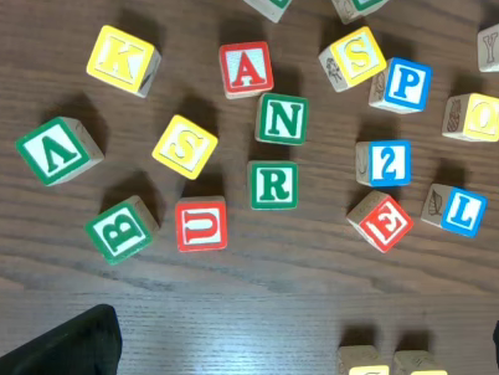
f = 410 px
How far forward must the end effector still travel before its fingertips draw even with the cube at pixel (186, 143) (millimetres)? Just the number.
Answer: 159
How much more forward travel do the fingers need to be level with the wooden block at pixel (121, 230) (millimetres)? Just the number.
Answer: 134
How far to the side of the end effector does the wooden block at pixel (121, 230) lie (millimetres)? Just the number. Count right as positive.
Answer: -110
Estimate how far the cube at pixel (186, 143) sits to the left or right of the gripper tips. Use millimetres. Just the number. Positive means right.
Answer: -71
